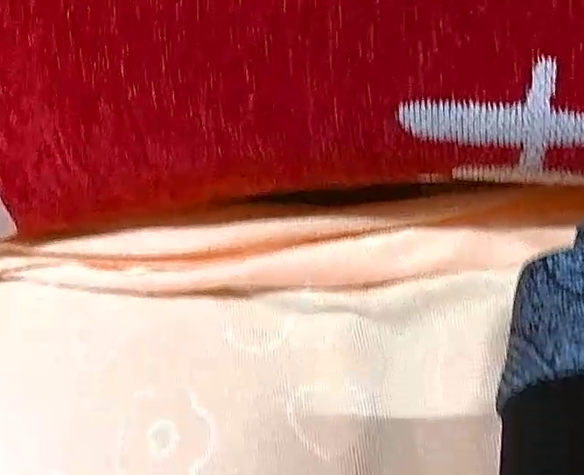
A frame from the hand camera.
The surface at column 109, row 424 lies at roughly 20.8 cm from the camera.
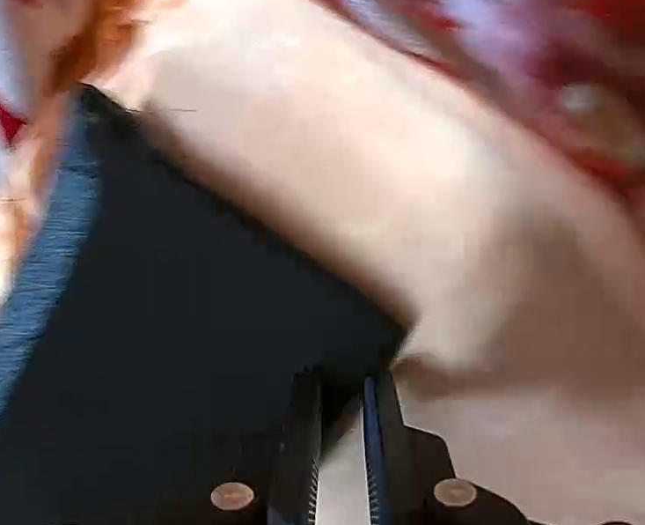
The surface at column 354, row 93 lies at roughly 16.2 cm from the camera.
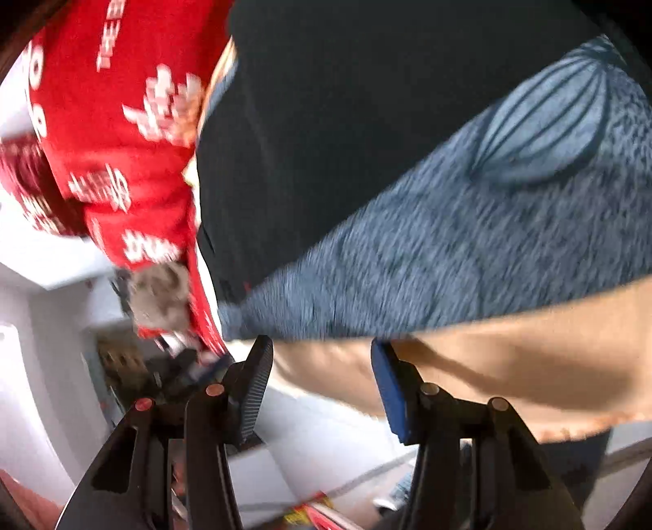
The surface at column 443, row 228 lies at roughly 8.4 cm from the camera.
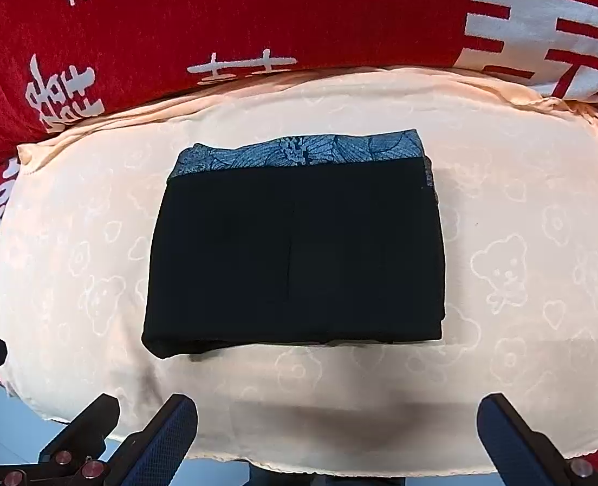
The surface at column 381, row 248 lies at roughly 27.6 cm from the camera.
